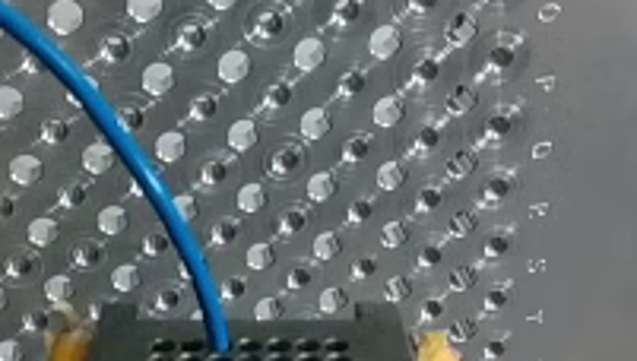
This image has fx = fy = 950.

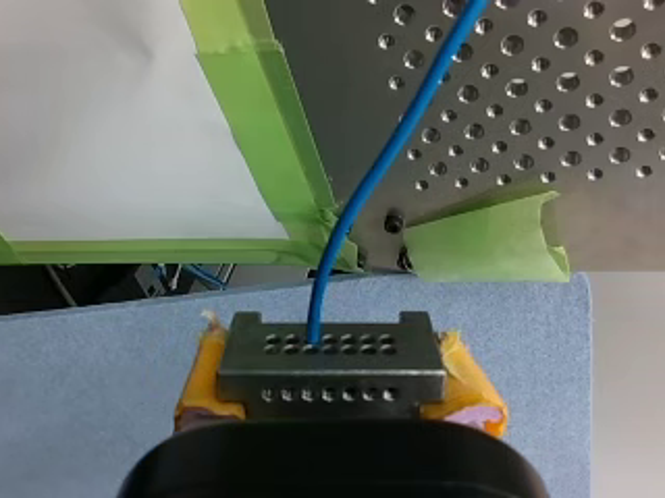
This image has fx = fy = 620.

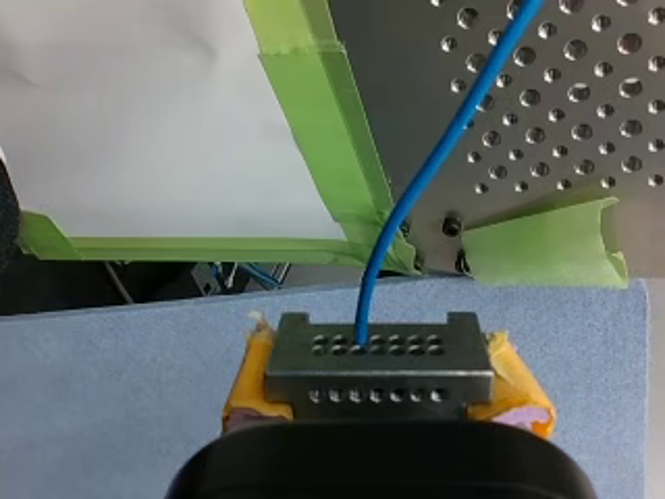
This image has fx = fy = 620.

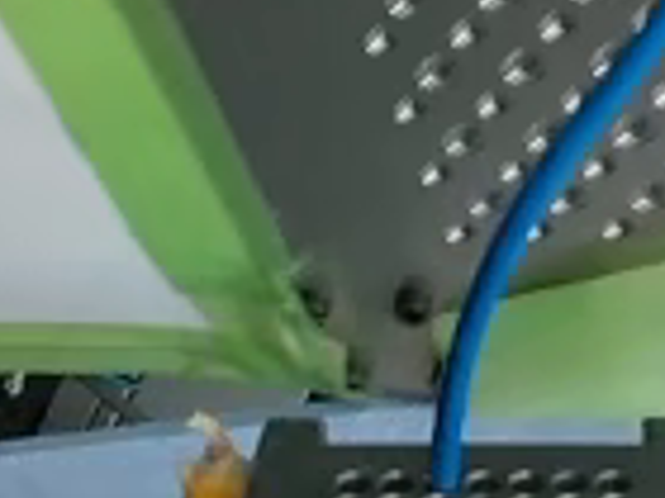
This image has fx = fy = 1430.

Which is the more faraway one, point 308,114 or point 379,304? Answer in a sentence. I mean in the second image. Point 379,304 is the farther one.
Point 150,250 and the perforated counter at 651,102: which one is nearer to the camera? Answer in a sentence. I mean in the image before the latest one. The perforated counter at 651,102 is the nearer one.
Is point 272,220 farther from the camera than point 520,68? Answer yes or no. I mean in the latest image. yes
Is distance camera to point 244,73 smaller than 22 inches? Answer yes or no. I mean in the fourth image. yes
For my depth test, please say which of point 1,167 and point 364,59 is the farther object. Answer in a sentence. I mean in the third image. The farther one is point 1,167.
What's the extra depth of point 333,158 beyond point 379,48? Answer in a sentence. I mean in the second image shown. That's about 2.1 inches.
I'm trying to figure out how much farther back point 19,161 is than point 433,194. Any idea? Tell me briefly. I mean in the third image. by 4.8 inches
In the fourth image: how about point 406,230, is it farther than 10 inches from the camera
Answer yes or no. yes
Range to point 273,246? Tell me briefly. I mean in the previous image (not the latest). Somewhere near 16.7 inches.
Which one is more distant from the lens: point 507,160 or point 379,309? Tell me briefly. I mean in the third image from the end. Point 379,309, by depth.
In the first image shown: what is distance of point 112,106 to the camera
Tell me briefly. Maybe 9.8 inches.
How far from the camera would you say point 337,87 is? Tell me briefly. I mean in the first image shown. About 10.2 inches from the camera.
